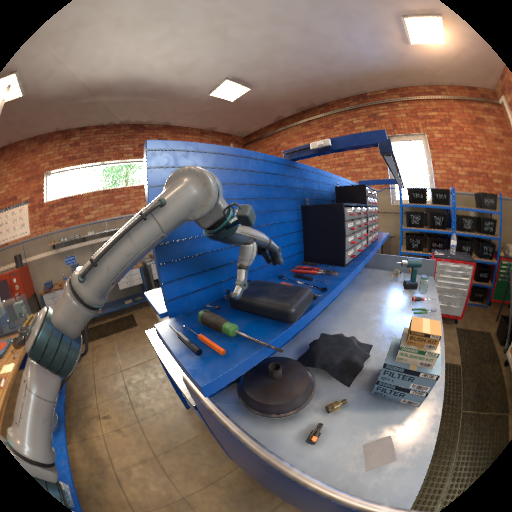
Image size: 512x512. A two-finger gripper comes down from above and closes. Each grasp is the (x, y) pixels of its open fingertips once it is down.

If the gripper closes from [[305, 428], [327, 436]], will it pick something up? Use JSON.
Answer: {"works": true}

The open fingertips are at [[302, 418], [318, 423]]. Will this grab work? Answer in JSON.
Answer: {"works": false, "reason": "finger_hits_object"}

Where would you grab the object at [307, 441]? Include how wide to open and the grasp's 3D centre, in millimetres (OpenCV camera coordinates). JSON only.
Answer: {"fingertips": [[307, 431], [323, 436]], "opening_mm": 49, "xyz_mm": [165, 494, 342]}

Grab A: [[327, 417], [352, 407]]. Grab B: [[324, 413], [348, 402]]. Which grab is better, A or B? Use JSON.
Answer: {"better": "B", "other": "slips"}

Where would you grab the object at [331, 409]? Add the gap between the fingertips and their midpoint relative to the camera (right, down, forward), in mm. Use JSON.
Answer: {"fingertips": [[333, 400], [339, 415]], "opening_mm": 66, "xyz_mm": [249, 469, 418]}

